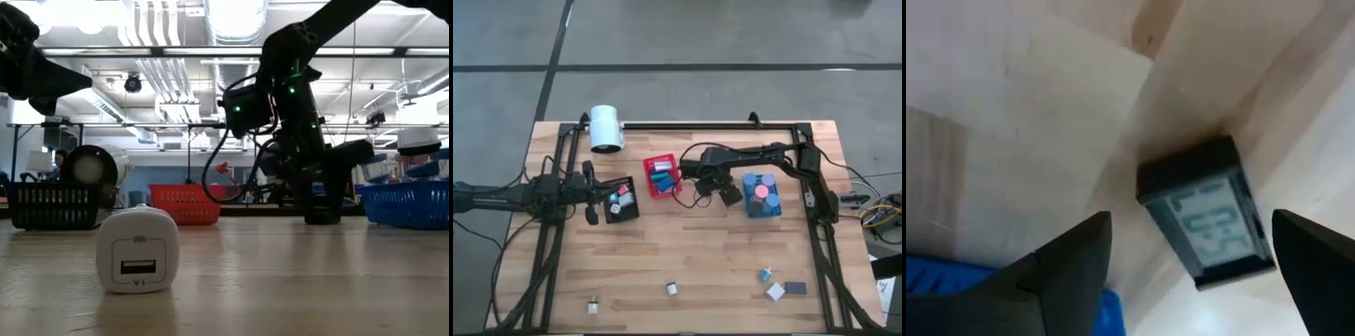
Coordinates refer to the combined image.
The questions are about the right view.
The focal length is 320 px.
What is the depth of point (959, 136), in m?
0.104
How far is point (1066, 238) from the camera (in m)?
0.082
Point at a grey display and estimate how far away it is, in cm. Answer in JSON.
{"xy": [1205, 225], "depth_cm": 11.6}
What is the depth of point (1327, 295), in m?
0.077
